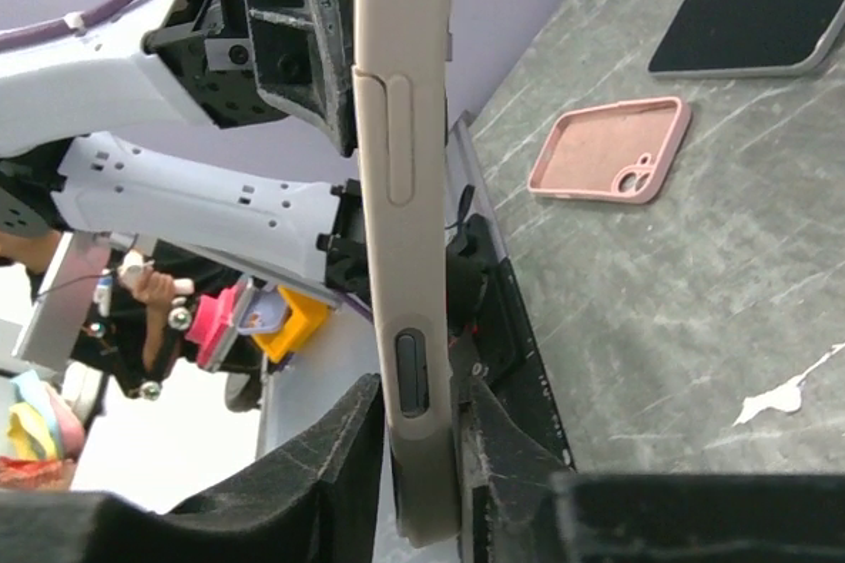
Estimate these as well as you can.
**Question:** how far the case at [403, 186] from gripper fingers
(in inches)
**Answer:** 2.9

